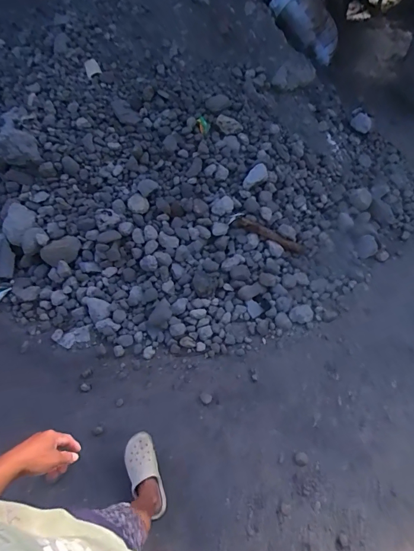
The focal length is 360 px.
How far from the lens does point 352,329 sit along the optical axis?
1.663 m

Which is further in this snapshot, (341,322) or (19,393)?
(341,322)

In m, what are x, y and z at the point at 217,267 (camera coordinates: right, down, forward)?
(0.051, -0.040, 1.784)

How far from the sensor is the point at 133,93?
6.609ft

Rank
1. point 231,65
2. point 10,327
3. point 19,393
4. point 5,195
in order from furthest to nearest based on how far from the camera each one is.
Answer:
point 231,65, point 5,195, point 10,327, point 19,393

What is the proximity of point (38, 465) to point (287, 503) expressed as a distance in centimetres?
97.9

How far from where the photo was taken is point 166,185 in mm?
1869

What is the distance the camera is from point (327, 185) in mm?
2151

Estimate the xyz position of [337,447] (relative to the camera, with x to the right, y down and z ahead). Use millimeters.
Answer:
(484, 635, 1333)

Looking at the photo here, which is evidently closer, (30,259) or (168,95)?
(30,259)

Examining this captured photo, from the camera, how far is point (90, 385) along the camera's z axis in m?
1.514

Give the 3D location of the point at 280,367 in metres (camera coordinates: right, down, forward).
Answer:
(0.318, 0.401, 1.565)

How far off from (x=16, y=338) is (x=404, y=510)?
164.6cm

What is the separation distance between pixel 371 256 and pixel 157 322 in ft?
3.860

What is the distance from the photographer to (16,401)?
147.5 cm

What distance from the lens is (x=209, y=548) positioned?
3.813ft

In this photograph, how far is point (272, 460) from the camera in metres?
1.319

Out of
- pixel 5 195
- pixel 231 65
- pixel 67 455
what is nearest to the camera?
pixel 67 455

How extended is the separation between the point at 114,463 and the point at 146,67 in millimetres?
1994

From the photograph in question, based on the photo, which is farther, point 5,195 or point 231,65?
point 231,65

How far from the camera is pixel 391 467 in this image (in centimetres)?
127.7

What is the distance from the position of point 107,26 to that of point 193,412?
1.998m

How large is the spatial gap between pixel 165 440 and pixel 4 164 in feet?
5.137
